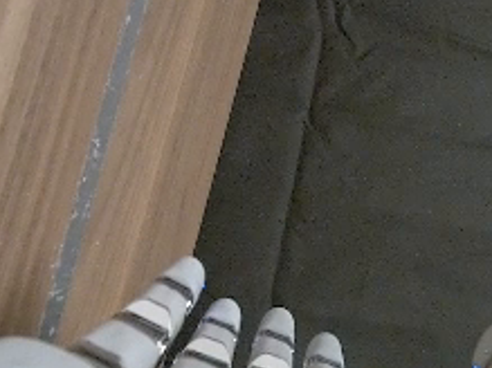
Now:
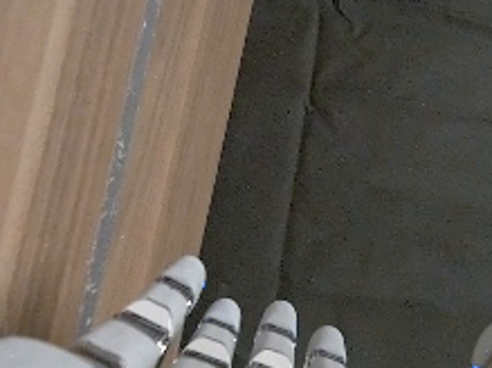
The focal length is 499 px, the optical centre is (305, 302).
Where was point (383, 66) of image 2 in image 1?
[385, 86]
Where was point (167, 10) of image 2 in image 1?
[156, 8]
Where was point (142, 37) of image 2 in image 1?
[126, 31]
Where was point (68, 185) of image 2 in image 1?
[29, 178]
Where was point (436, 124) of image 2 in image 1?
[438, 147]
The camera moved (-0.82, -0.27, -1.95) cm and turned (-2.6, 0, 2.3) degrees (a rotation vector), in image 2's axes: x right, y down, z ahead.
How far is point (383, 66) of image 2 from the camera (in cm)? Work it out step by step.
Same point in image 1: (385, 86)
Lens distortion: small, but non-square pixels can throw off triangulation
Estimated depth: about 53.5 cm
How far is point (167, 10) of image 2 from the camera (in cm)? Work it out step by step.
Same point in image 1: (156, 8)
Lens distortion: small, but non-square pixels can throw off triangulation
Estimated depth: about 27.7 cm
